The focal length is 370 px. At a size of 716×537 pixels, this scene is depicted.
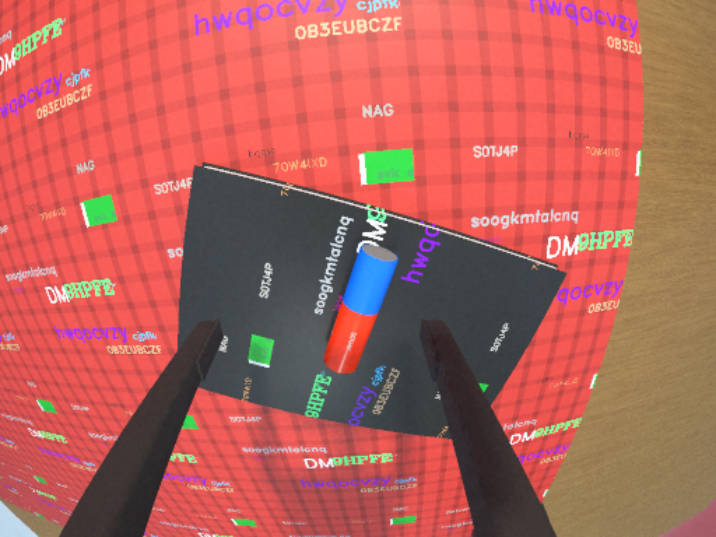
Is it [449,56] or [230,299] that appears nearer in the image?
[449,56]

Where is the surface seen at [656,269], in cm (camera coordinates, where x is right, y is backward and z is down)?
(112.8, -106.3, 0.3)

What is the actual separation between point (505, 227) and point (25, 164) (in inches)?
11.47

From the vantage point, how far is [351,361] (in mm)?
179

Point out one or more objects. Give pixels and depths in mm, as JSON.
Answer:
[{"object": "book", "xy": [298, 285], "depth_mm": 181}, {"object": "battery", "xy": [360, 306], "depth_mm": 165}]

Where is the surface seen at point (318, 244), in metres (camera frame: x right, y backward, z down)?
(-0.019, -0.172, -0.012)

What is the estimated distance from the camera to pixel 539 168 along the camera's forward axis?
0.169 meters

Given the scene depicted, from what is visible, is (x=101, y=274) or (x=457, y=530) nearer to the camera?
(x=101, y=274)

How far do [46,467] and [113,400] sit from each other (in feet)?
0.836

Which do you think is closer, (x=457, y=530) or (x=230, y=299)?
(x=230, y=299)

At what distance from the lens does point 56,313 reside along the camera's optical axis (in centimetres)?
20.0

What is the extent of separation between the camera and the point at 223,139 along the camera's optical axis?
16.1 cm

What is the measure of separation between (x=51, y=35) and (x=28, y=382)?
0.292 meters

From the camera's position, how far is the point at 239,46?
143 millimetres

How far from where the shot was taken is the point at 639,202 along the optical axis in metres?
0.959

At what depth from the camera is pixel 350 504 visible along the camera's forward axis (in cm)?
28.5

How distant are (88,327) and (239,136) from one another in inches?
6.80

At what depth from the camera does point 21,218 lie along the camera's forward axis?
0.171 meters
